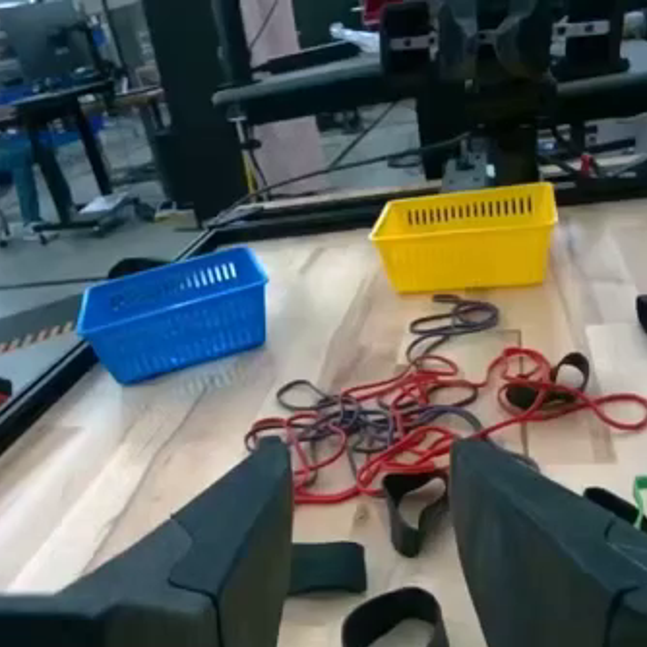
- how far left-right is the yellow basket at x=458, y=241 relative to the hand
I need it in centimetres.
= right: 10.4
- Would the gripper still be short of the blue basket at x=175, y=316 after advancing 90 centimeters in the direction it points? Yes or no?
= no
- Please say if the blue basket at x=175, y=316 is on the left or right of the tool.
= left
